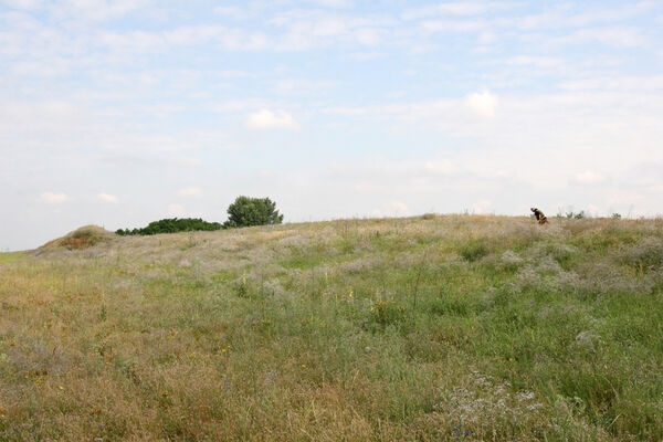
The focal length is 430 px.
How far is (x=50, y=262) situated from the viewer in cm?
2136

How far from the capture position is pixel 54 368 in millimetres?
6180

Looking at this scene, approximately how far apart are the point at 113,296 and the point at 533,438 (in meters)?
11.2

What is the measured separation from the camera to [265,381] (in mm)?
4891

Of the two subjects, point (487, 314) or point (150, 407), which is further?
point (487, 314)

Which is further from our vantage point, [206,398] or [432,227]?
[432,227]

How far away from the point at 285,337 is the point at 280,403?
2584 millimetres

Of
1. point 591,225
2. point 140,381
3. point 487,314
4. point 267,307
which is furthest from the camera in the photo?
point 591,225

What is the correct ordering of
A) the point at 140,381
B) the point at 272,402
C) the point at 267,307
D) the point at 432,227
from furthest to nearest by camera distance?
the point at 432,227 > the point at 267,307 > the point at 140,381 > the point at 272,402

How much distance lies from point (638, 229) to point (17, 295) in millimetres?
17143

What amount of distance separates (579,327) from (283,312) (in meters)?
5.03

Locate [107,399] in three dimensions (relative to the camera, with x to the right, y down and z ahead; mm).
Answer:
(-2551, 2035, 4941)

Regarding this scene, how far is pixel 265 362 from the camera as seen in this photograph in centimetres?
581

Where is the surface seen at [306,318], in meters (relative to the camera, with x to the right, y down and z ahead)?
(-0.45, 1.78, 7.89)

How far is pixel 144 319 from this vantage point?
9.08m

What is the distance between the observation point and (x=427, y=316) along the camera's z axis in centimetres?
746

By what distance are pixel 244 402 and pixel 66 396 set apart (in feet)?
7.56

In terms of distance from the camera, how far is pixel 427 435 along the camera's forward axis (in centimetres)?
371

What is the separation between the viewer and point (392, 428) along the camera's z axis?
376 centimetres

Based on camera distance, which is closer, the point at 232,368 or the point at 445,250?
the point at 232,368

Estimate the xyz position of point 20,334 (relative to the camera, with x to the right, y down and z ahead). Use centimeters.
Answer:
(-592, 215, 824)

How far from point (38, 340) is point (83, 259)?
17.3 meters

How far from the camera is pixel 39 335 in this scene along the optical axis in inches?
317
